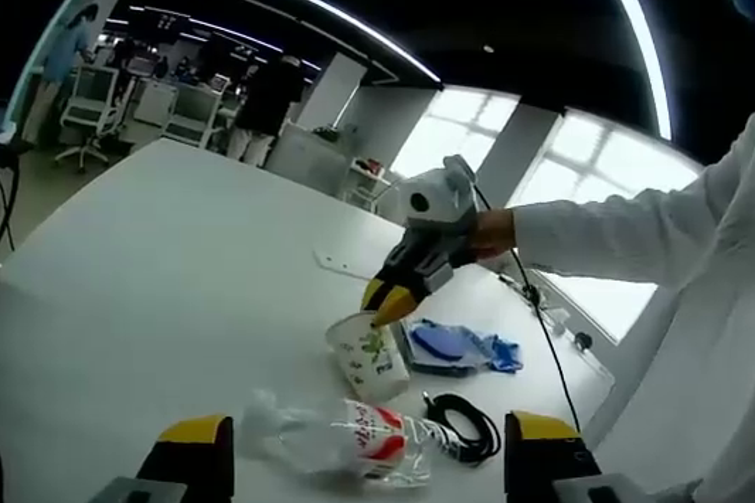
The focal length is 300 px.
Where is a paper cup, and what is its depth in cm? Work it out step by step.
Location: (367, 353)
Opposite edges: (349, 318), (390, 397)
Span in the image = sqrt((390 - 349)**2 + (397 - 318)**2) = 89 px
True span ~ 9.0 cm
Distance from the camera = focal length * true span / span in the image = 300 * 9.0 / 89 = 30.3 cm
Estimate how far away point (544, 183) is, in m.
2.529
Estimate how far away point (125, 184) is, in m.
0.373
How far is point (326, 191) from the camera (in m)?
1.650
